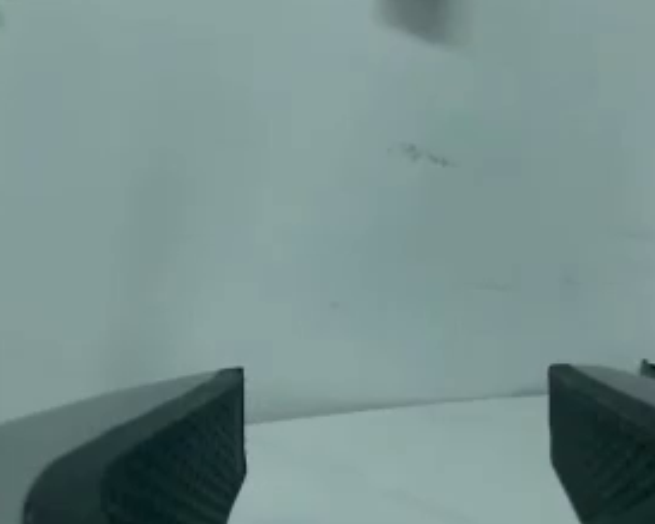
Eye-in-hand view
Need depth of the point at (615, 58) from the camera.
411 millimetres.
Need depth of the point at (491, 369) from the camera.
467 millimetres.
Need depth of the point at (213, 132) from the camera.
372 millimetres.
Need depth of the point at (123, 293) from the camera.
394 millimetres.
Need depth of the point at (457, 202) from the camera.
418 millimetres.
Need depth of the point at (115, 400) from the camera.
73 millimetres.
